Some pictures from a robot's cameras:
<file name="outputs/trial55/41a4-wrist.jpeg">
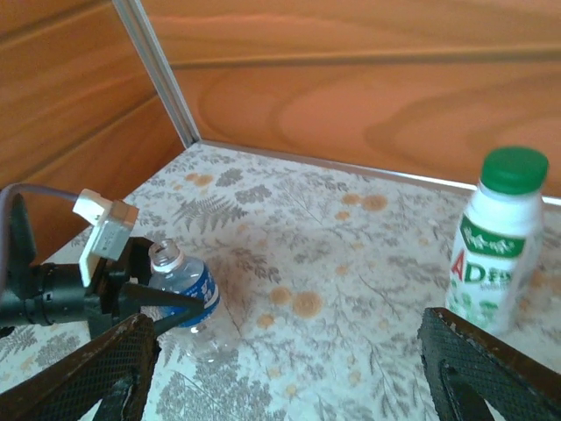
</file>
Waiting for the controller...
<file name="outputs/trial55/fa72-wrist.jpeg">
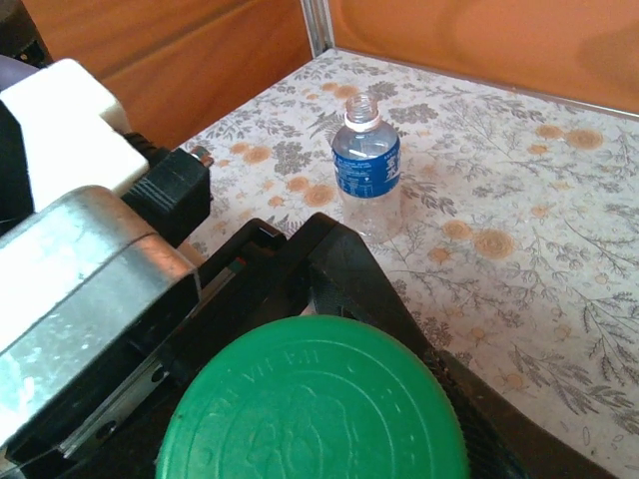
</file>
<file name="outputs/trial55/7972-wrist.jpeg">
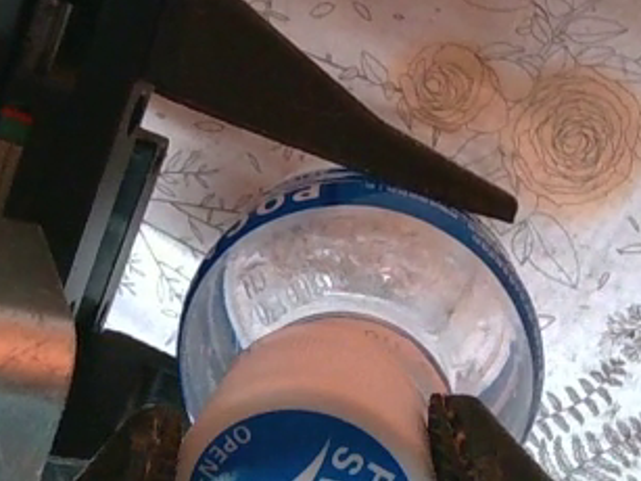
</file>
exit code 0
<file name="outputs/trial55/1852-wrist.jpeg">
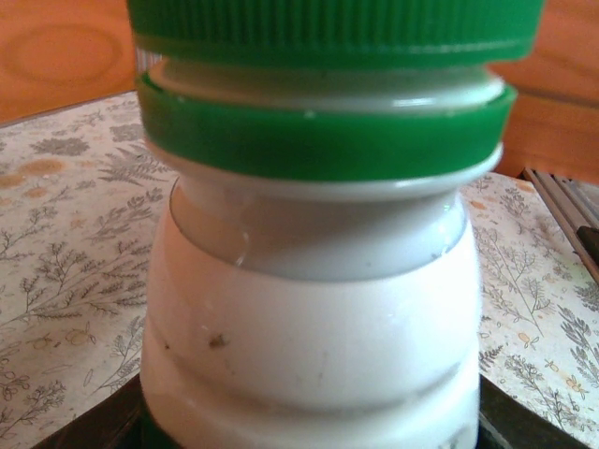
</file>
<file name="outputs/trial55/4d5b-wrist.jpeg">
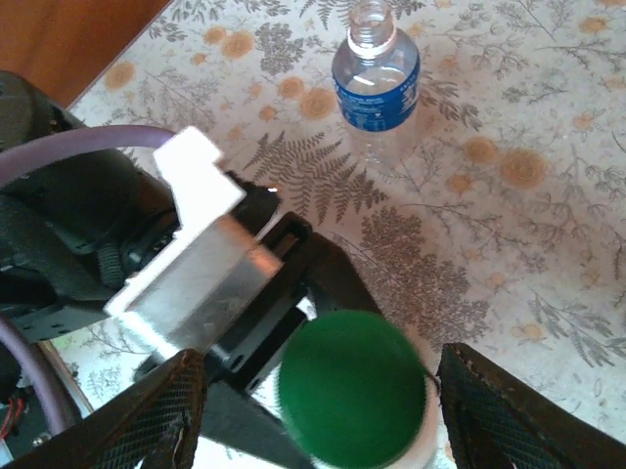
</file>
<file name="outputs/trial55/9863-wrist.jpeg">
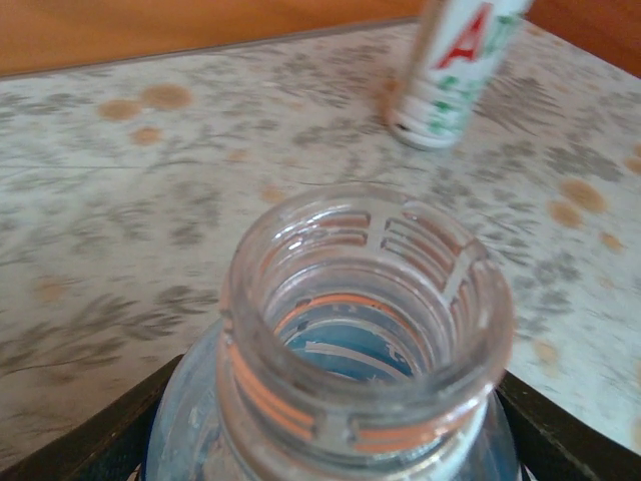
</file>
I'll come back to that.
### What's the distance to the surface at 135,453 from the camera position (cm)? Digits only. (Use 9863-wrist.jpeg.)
7.2

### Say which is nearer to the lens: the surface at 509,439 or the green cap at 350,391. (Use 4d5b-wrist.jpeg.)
surface at 509,439

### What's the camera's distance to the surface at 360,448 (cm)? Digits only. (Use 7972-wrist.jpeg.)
8.9

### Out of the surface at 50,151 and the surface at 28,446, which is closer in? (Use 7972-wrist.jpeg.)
surface at 28,446

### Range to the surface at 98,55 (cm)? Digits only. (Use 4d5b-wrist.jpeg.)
55.9

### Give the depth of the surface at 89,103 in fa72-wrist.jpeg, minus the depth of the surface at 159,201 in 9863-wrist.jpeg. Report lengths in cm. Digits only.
-17.1

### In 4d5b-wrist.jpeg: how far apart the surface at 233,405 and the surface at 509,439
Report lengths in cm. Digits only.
10.5

